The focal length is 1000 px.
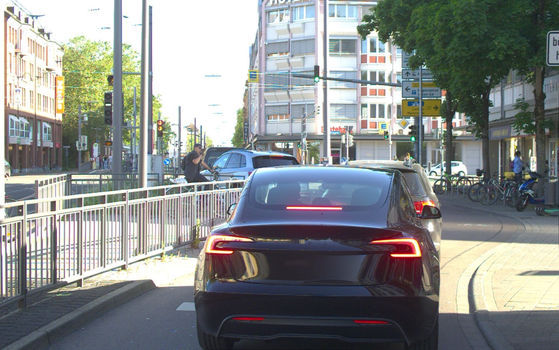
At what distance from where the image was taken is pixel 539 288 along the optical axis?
11.5 metres

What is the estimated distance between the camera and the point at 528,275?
1292cm

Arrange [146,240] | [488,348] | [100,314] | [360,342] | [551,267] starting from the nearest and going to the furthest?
[360,342] < [488,348] < [100,314] < [146,240] < [551,267]

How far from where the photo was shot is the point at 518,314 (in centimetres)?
966

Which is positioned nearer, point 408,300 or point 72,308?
point 408,300

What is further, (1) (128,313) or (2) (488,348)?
(1) (128,313)

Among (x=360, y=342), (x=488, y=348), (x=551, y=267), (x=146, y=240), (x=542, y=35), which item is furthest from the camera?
(x=542, y=35)

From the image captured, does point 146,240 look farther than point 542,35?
No

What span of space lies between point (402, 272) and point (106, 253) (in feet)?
16.1

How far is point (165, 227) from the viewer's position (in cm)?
1292

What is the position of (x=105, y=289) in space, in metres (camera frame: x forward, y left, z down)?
(10.41, 1.79, 1.22)

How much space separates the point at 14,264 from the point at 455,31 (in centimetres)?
2224

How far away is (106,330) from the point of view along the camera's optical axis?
8.69 m

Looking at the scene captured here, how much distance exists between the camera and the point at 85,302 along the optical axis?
30.9ft

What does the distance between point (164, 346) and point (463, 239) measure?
10988 millimetres

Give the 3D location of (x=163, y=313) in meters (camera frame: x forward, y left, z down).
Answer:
(9.63, 1.11, 1.36)

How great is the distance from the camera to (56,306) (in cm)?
917

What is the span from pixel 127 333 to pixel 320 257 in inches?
98.3

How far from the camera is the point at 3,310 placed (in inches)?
323

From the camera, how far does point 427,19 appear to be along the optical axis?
33.8m

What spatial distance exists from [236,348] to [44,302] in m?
2.58

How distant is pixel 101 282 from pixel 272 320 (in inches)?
172

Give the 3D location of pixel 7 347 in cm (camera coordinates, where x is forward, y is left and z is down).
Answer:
(730, 198, 127)
